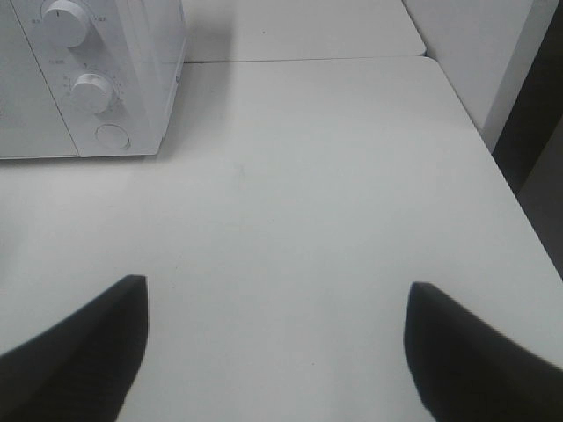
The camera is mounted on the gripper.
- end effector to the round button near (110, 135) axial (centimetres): 39.3
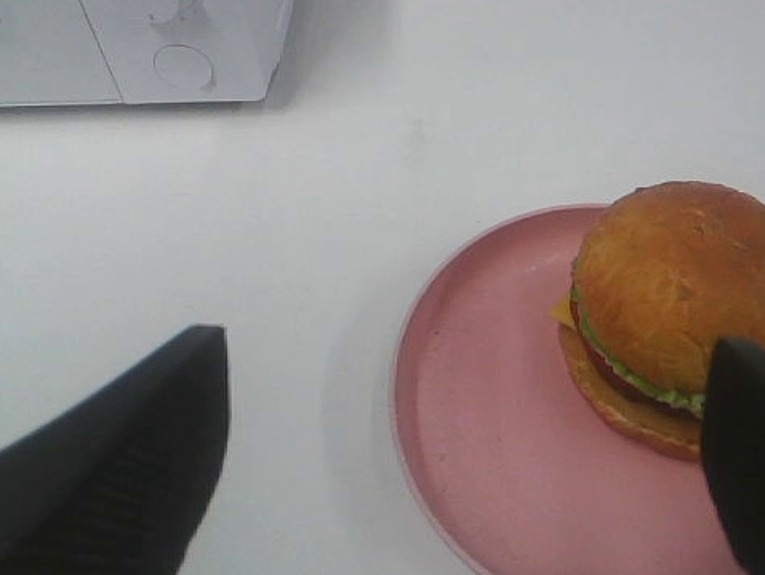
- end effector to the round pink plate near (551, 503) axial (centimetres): 17.5
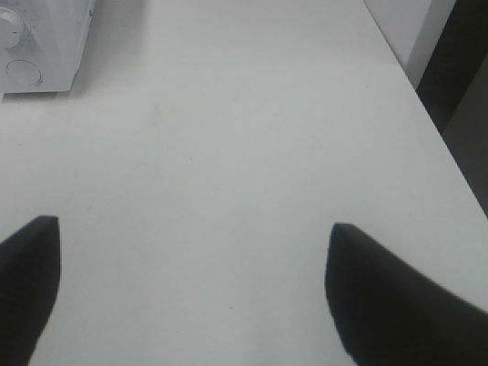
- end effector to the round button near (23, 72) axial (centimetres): 39.3
